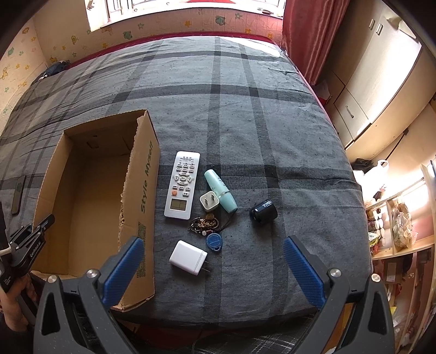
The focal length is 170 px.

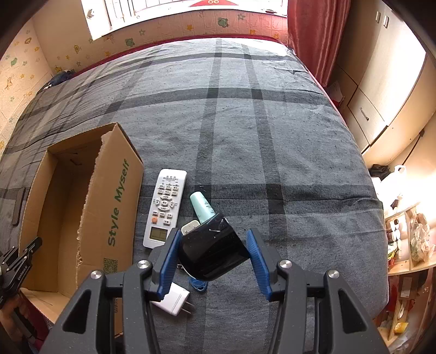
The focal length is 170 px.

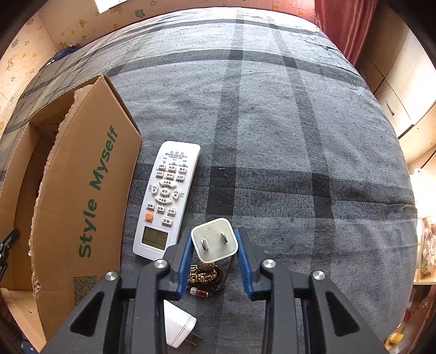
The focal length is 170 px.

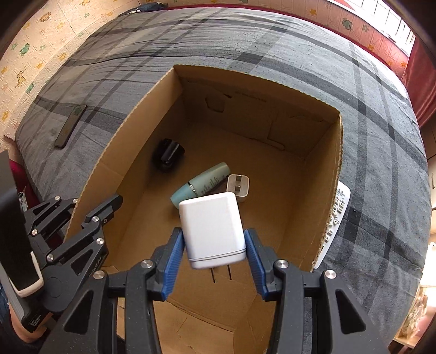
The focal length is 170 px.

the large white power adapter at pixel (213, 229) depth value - 4.2 inches
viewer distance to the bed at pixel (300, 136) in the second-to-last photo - 7.5 inches
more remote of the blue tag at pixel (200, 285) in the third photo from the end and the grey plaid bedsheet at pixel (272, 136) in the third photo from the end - The grey plaid bedsheet
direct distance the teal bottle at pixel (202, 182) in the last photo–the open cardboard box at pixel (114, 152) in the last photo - 4.4 inches
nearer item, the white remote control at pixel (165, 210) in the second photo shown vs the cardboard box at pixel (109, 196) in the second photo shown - The cardboard box
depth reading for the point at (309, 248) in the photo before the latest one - 5.7 inches
